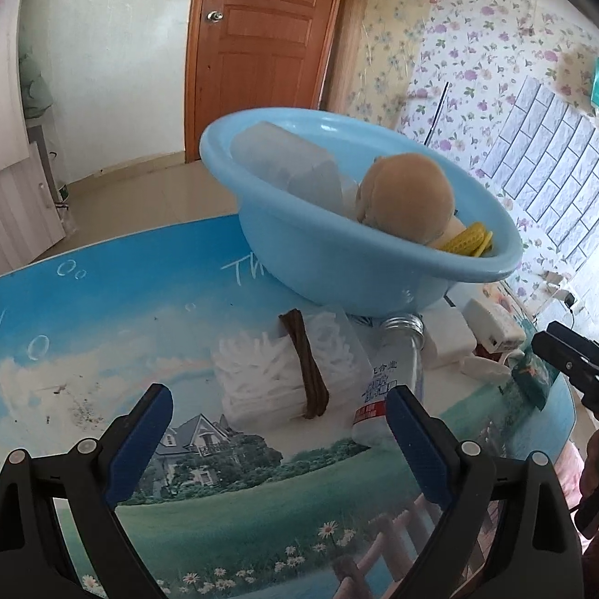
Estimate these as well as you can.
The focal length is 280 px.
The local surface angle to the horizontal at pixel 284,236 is 73°.
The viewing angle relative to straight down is 42°.
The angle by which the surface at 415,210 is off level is 78°.
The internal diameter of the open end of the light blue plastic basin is 24.1 centimetres.
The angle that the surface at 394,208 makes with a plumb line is 25°.
